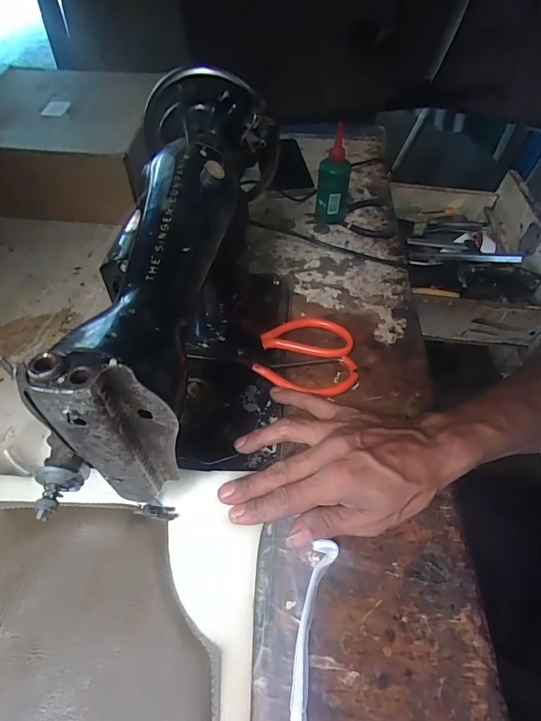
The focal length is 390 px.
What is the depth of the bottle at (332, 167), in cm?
51.8
